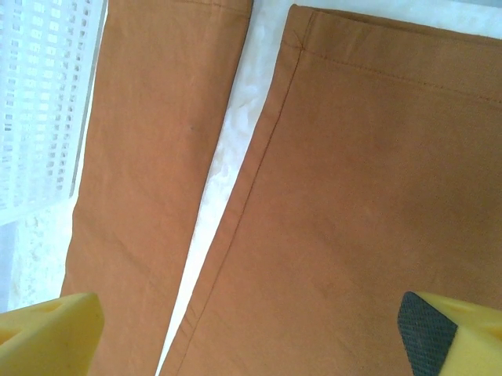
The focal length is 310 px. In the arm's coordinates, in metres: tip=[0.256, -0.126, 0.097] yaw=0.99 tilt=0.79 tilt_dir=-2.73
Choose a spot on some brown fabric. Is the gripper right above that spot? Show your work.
Brown fabric: at (366, 197)
Going straight down, the gripper lands at: (357, 253)
Offset right in the picture: about 0.005 m
Offset up in the picture: about 0.029 m
Picture right, in the arm's axes = (cos(yaw), sin(yaw)) = (cos(0.99), sin(0.99)) = (0.549, 0.836)
Picture up, in the arm's axes = (-sin(yaw), cos(yaw)) = (-0.836, 0.549)
Move = offset right * picture right + offset up * picture up = 0.005 * (0.549, 0.836) + 0.029 * (-0.836, 0.549) = (-0.021, 0.020) m
Target = tip + move = (0.256, -0.126) + (-0.021, 0.020) = (0.235, -0.106) m
Distance to move = sqrt((-0.021)^2 + 0.020^2) = 0.029 m
Lined up (within 0.02 m)? 0.029 >= 0.02, so no
